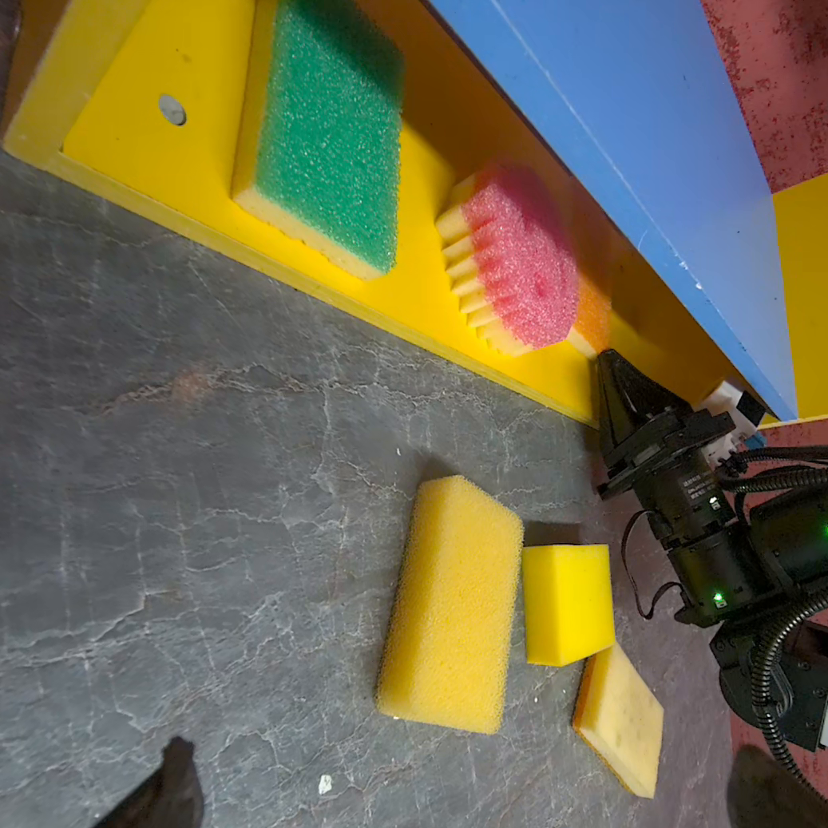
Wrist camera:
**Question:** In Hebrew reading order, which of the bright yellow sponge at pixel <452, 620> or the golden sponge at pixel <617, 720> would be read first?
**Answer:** the golden sponge

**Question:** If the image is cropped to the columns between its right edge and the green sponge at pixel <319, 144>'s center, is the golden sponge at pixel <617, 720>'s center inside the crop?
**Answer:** yes

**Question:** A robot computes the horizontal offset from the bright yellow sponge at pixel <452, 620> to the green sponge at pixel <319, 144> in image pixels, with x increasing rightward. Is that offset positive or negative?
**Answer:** negative

